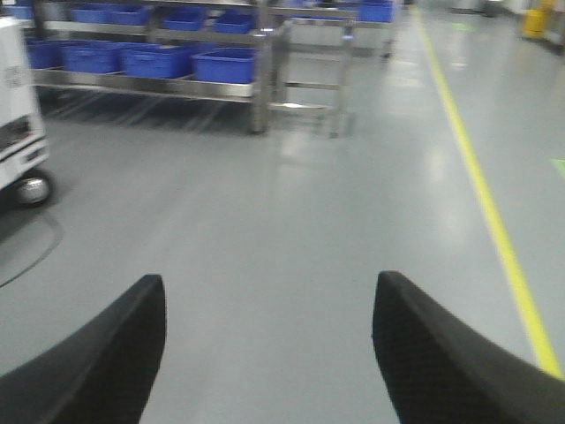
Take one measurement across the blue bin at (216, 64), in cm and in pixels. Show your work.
Physical span ≈ 36.0 cm
Edge pixels: (194, 63), (254, 66)
Span in pixels = sqrt((254 - 194)^2 + (66 - 63)^2) = 60 px
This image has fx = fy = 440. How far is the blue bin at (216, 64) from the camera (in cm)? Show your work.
Depth = focal length * physical span / span in pixels = 440 * 36.0 / 60 = 264.0 cm
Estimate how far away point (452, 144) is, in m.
2.771
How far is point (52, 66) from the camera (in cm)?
290.7
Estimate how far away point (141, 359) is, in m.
0.099
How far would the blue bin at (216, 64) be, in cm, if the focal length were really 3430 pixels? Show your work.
Depth = focal length * physical span / span in pixels = 3430 * 36.0 / 60 = 2058.0 cm
